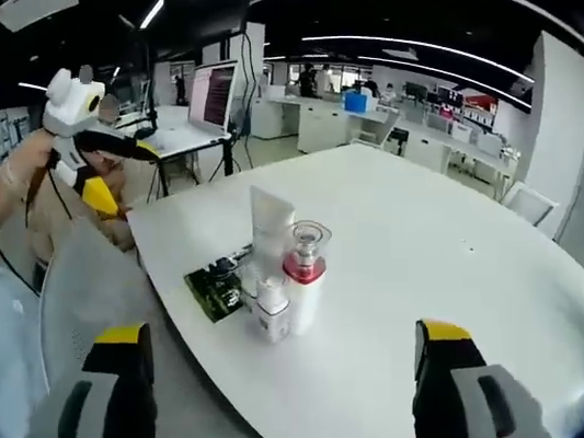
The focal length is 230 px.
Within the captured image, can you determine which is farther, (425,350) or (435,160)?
(435,160)

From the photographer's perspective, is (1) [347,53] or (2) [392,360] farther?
(1) [347,53]

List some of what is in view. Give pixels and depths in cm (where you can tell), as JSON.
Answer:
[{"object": "green packet", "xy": [214, 284], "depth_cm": 34.6}, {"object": "red-collared bottle", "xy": [305, 264], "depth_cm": 21.9}, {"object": "tube", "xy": [270, 220], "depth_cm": 23.4}, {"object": "small bottle", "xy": [272, 312], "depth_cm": 22.7}, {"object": "grey chair", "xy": [89, 277]}]

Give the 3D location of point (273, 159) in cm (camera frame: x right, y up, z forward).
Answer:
(-23.7, 77.0, 290.0)

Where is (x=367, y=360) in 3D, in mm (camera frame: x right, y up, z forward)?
(102, -187, 252)

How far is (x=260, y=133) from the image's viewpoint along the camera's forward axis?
3.646 meters

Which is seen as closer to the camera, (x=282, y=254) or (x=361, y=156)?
(x=282, y=254)

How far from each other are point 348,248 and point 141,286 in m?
0.396

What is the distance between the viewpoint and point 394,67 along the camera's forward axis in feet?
13.274

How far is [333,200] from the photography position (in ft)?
2.004

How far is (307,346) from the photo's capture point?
10.67 inches

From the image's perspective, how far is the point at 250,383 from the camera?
0.722 ft

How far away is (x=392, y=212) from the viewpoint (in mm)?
580

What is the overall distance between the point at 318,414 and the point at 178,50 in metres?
0.996

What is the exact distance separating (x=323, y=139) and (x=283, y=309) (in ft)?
9.475

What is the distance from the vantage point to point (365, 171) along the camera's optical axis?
0.830 m

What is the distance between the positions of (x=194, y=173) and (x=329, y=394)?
215.5 centimetres

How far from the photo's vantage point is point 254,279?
0.760ft
